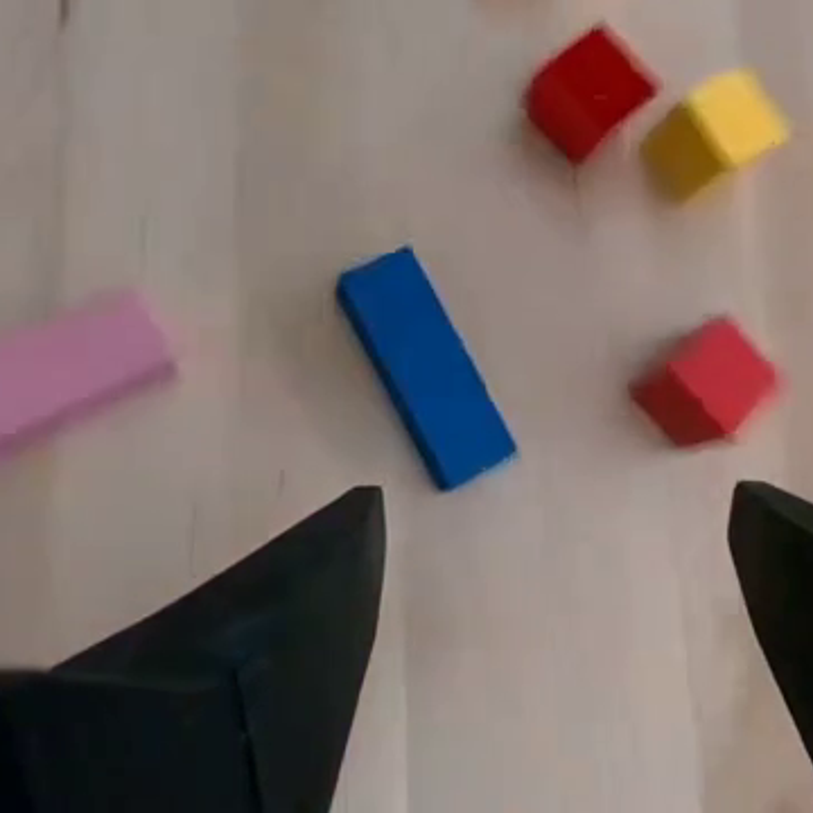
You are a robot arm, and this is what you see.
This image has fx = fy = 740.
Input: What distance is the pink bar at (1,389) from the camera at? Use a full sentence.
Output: The pink bar at (1,389) is at a depth of 18.4 centimetres.
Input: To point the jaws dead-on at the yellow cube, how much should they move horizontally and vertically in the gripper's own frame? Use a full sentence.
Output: To point right at the yellow cube, I need to shift 6.8 centimetres right and 5.6 centimetres up.
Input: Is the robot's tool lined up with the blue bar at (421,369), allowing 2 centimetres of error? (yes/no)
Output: no
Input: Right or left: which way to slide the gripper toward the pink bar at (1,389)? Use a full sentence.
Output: The side of the gripper that the pink bar at (1,389) is on is the left.
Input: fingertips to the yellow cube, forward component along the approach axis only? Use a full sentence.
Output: The approach-axis offset between the TCP and the yellow cube is 16.6 centimetres.
